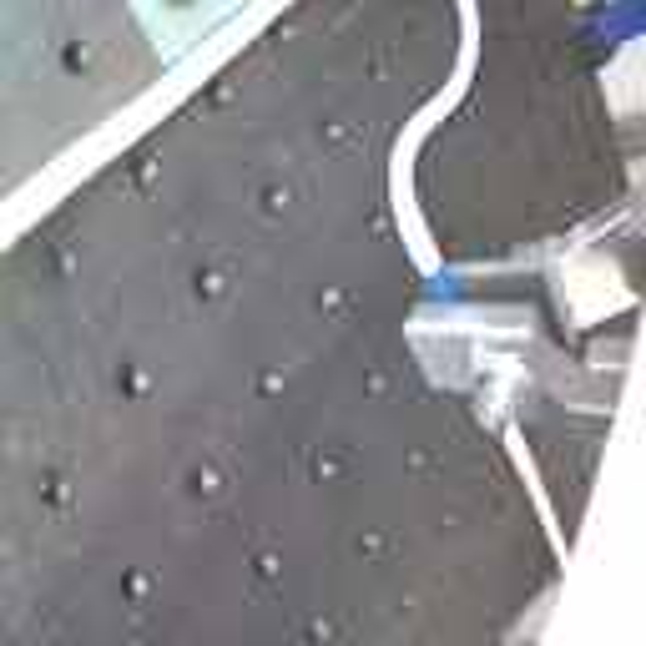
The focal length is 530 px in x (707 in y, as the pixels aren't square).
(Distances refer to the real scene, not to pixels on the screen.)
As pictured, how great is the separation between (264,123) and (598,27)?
206 millimetres

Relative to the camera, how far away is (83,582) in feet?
0.335

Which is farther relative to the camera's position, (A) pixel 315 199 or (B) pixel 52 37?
(A) pixel 315 199

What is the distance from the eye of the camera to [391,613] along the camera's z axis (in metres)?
0.156

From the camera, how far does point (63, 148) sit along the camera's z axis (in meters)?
0.101

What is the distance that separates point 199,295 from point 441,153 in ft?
0.308

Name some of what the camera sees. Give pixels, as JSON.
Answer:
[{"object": "cable", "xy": [406, 164]}]

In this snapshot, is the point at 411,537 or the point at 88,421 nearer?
the point at 88,421

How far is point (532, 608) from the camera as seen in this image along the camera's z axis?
0.664 ft

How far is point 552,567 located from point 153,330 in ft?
0.644

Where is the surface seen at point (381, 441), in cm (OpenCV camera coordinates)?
(1.8, 2.6, 15.4)

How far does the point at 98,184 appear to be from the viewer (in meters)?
0.106

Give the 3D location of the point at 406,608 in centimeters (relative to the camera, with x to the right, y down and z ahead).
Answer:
(2.9, 7.0, 16.2)

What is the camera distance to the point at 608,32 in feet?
0.765

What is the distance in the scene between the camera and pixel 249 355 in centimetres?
12.8

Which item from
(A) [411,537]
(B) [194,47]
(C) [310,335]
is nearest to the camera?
(B) [194,47]

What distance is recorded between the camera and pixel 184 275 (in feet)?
0.387

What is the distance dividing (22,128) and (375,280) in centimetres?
9.9
